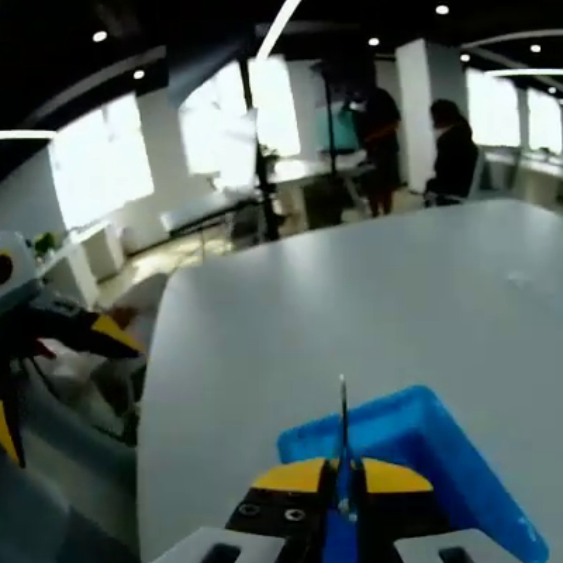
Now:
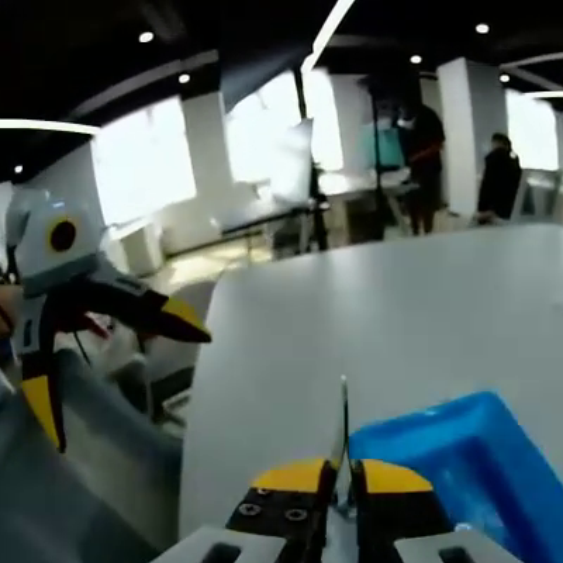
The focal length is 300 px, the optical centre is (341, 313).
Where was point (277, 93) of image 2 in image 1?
[228, 84]
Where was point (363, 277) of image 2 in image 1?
[319, 266]
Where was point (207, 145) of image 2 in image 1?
[163, 140]
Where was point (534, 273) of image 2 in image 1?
[490, 251]
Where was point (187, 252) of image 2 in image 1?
[148, 250]
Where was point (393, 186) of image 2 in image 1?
[349, 168]
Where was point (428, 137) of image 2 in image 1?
[382, 118]
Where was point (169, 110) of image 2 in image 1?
[125, 107]
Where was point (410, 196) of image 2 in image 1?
[366, 177]
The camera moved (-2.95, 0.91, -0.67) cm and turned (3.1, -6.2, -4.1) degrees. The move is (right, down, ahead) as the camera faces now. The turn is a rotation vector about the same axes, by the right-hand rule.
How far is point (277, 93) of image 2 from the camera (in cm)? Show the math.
Same point in image 1: (228, 84)
Lens distortion: too large to triangulate
Depth by eye ≈ 313.9 cm
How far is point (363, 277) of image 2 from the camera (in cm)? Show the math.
Same point in image 1: (319, 266)
Lens distortion: small
Corrected for the turn = (319, 266) rotated by (-3.1, 6.2, 4.1) degrees = (354, 282)
Shift in x = 354 − 363 = -9 px, too small to triangulate
Depth by eye ≈ 57.7 cm
